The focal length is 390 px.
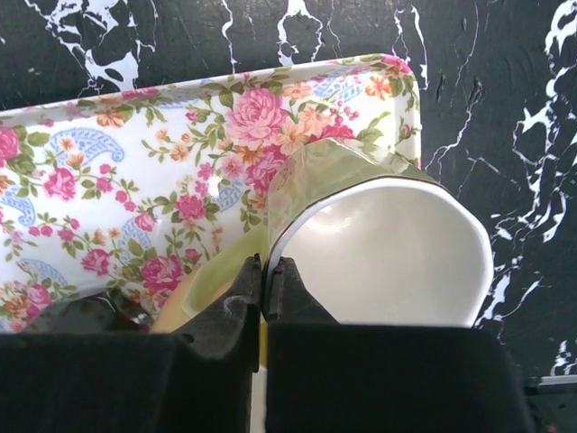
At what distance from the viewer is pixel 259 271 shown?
127mm

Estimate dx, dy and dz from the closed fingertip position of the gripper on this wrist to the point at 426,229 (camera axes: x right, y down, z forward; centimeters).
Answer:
(6.7, -1.3, 2.1)

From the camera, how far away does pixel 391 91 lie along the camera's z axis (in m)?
0.22

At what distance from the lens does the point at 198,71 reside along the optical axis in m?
0.21

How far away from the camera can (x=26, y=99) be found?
0.705ft

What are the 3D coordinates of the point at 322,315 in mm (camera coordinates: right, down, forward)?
(8, 22, 88)

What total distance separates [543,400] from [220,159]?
0.33 meters

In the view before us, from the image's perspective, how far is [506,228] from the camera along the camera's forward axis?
0.26m

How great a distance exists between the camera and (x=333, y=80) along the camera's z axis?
0.712 ft

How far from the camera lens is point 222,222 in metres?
0.25

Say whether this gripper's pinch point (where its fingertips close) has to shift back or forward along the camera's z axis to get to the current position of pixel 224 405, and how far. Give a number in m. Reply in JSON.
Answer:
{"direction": "back", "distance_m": 0.093}

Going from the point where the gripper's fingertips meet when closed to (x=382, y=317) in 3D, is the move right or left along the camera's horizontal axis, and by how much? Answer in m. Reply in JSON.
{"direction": "right", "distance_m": 0.050}

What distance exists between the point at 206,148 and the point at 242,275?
4.94 inches

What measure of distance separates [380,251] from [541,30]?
6.09 inches

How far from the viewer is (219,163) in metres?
0.23

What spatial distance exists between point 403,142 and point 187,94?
124 mm

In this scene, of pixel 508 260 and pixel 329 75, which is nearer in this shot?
pixel 329 75

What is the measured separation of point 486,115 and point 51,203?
0.27m

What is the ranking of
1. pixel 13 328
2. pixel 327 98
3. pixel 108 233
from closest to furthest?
pixel 327 98
pixel 108 233
pixel 13 328

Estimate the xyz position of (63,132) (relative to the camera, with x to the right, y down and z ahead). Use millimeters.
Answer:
(-126, -47, 220)

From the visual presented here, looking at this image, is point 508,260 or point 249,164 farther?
point 508,260

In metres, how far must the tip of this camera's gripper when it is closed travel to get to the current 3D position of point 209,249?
0.11

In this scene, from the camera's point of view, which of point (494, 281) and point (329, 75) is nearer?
point (329, 75)

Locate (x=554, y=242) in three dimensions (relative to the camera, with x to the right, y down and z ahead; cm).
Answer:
(18.7, 1.8, 27.0)

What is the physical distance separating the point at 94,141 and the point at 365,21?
0.540 ft

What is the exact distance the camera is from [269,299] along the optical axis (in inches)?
4.20

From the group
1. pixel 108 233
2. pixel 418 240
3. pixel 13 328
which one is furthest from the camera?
pixel 13 328
